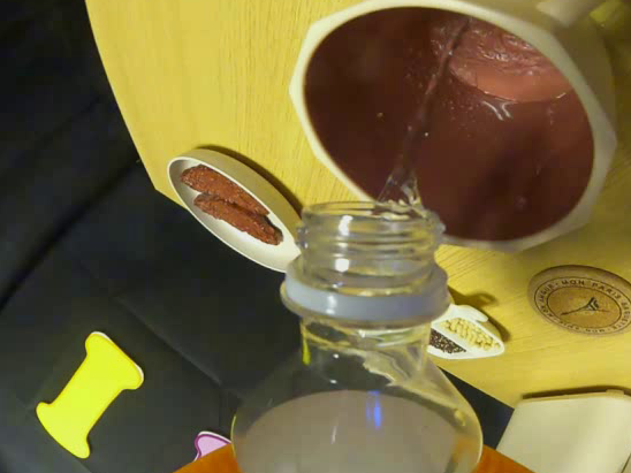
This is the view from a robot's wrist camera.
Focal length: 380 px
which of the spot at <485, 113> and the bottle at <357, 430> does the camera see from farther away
spot at <485, 113>
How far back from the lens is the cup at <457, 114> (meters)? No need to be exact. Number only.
0.15
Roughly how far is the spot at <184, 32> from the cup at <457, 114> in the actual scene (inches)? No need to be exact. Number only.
9
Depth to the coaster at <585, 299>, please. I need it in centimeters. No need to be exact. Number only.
22
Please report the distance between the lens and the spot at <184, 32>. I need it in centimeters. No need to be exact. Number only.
24
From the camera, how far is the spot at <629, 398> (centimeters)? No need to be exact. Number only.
24
